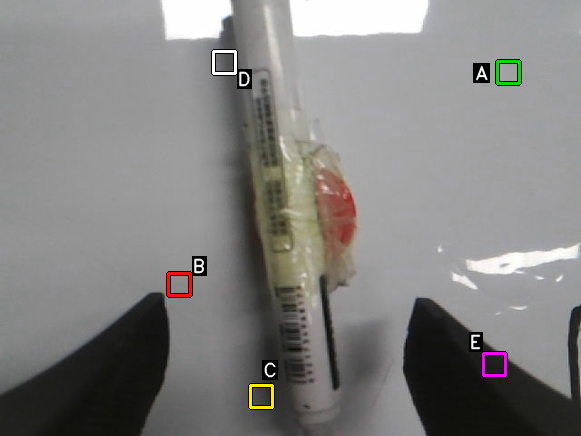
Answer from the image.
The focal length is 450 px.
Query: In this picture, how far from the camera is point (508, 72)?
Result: About 15.3 cm.
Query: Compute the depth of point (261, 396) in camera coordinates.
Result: About 13.5 cm.
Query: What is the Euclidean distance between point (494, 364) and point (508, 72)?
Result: About 10.7 cm.
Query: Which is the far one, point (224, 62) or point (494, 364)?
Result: Point (224, 62).
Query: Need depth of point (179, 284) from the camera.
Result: About 12.8 cm.
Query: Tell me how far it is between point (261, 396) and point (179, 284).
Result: About 4.2 cm.
